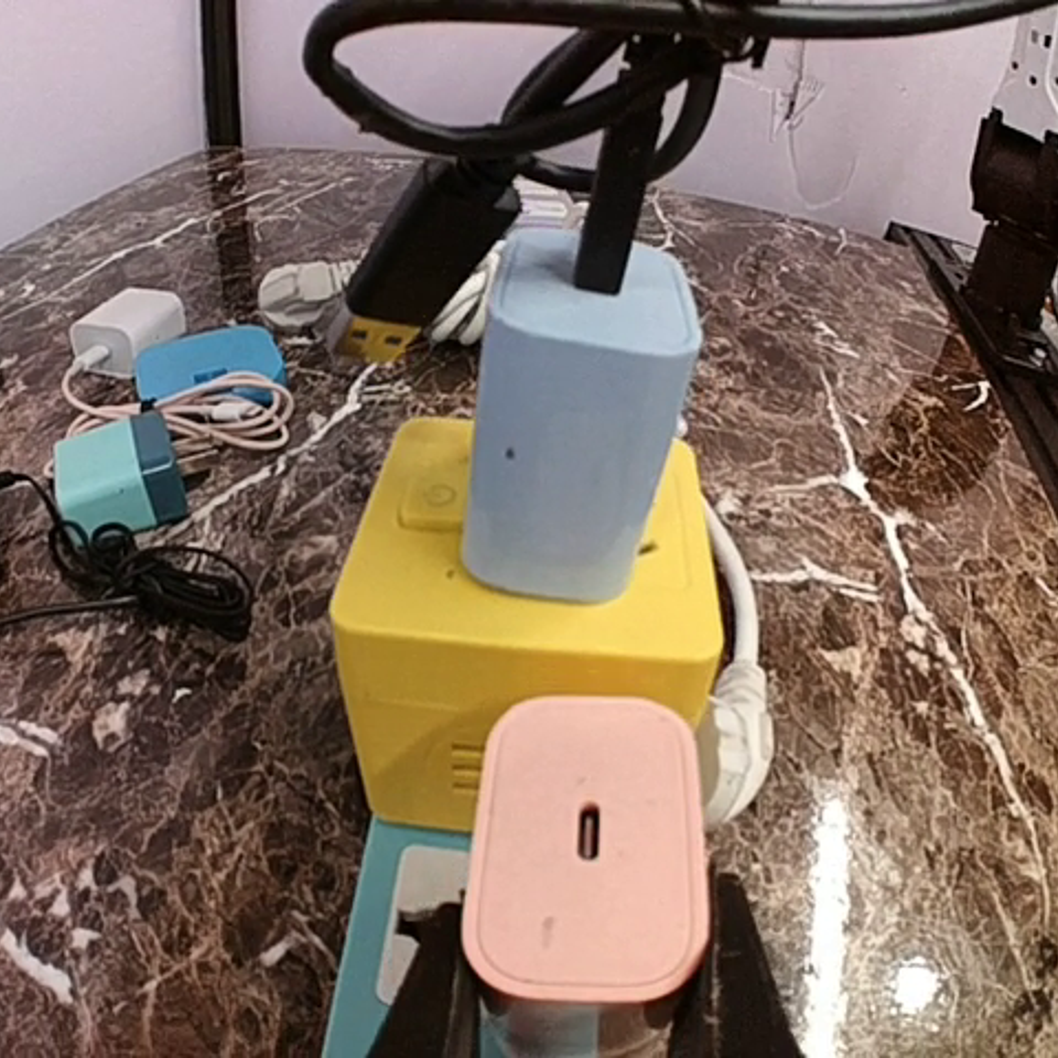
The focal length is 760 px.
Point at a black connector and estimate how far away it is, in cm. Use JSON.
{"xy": [457, 208], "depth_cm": 9.4}
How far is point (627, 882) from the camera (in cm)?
7.9
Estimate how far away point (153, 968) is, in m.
0.07
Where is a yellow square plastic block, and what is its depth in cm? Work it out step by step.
Position in the image: (444, 651)
Opposite edges: (336, 642), (715, 584)
Span in pixels = sqrt((715 - 336)^2 + (642 - 584)^2) = 383 px
True span ≈ 5.9 cm
Distance = focal length * true span / span in pixels = 760 * 5.9 / 383 = 11.7 cm
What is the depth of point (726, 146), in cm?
65.2
